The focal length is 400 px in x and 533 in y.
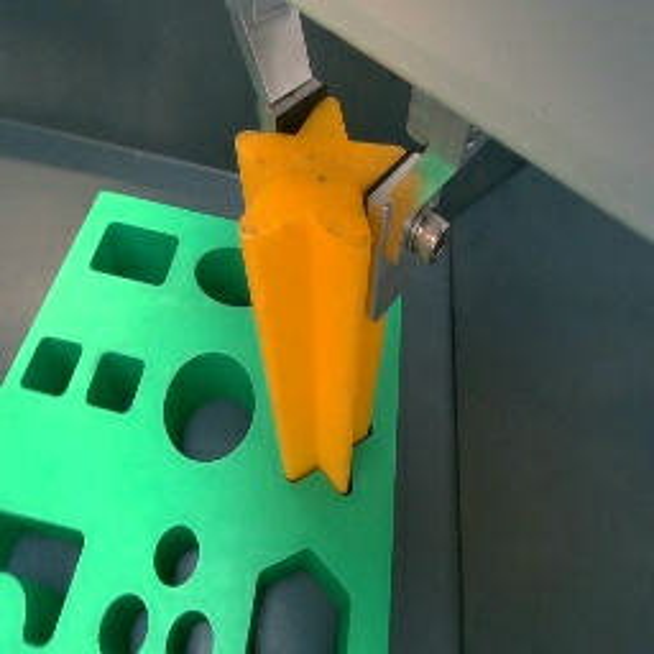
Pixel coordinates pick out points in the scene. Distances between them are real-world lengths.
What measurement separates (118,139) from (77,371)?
0.731 ft

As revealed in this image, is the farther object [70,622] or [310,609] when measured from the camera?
[310,609]

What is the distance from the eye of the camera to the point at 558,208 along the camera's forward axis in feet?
0.986

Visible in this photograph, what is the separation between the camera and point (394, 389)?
0.824 feet

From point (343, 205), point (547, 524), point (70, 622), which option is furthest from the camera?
point (547, 524)

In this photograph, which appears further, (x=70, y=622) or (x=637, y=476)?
(x=637, y=476)

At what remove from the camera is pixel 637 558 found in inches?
7.68

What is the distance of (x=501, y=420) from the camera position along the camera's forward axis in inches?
10.68

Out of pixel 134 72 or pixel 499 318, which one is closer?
pixel 499 318

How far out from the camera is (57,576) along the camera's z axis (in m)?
0.231

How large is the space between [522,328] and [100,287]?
0.292 m

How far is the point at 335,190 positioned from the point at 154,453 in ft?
0.536

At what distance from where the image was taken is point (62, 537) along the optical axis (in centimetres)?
22.6

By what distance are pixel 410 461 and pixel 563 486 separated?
0.095 meters

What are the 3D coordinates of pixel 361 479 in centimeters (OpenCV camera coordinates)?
(2.4, 6.5, 22.5)

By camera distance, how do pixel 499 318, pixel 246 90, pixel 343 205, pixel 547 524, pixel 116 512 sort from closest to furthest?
1. pixel 343 205
2. pixel 116 512
3. pixel 547 524
4. pixel 499 318
5. pixel 246 90

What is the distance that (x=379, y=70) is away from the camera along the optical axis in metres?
0.326

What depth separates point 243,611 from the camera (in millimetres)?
193

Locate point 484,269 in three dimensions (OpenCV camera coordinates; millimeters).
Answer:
(137, -36, 331)

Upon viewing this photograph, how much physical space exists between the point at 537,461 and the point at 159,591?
8.72 inches

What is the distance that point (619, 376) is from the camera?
0.230 meters

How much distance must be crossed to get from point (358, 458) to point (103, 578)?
0.138 metres

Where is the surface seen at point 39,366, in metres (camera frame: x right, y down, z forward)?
(-0.172, 0.018, 0.242)
